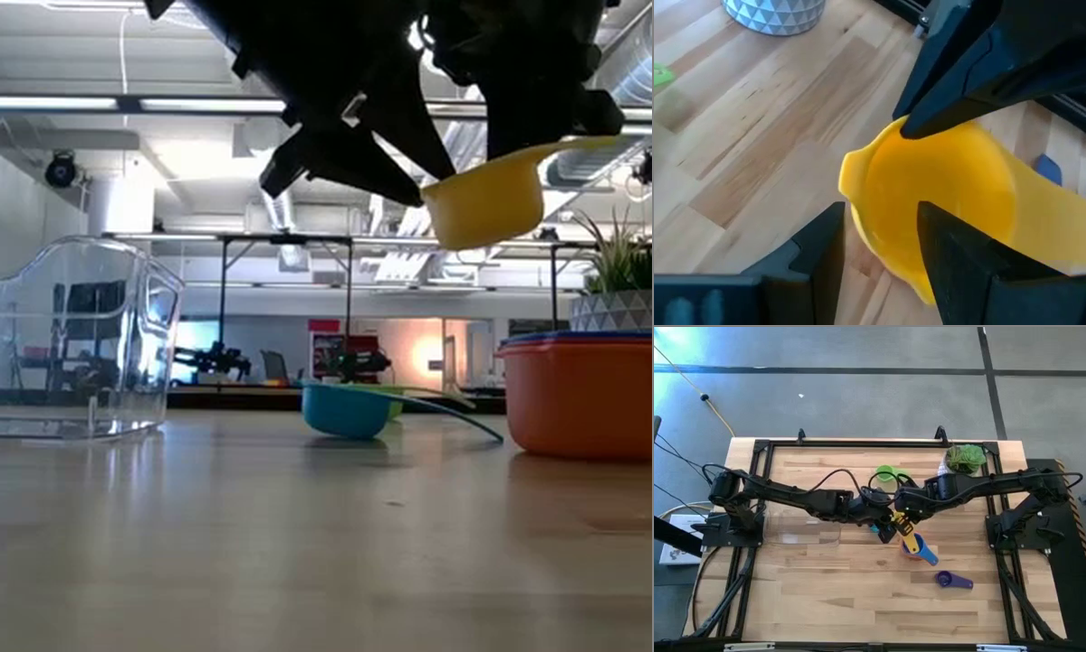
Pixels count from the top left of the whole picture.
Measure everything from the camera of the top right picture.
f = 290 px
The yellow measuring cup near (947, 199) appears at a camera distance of one hundred forty-seven millimetres.
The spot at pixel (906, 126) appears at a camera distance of one hundred twenty millimetres.
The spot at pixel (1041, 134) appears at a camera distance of four hundred fourteen millimetres.
